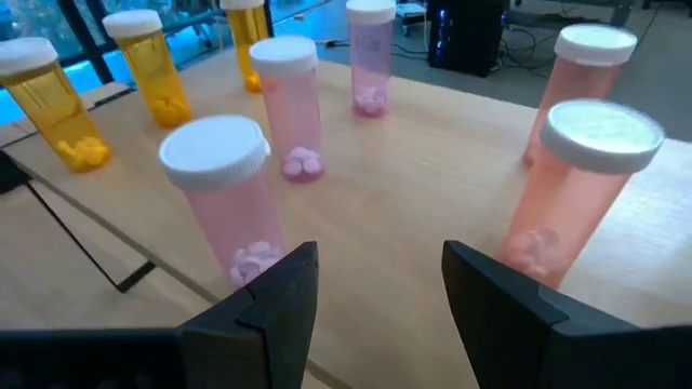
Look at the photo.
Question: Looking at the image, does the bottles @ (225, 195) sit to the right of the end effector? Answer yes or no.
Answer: no

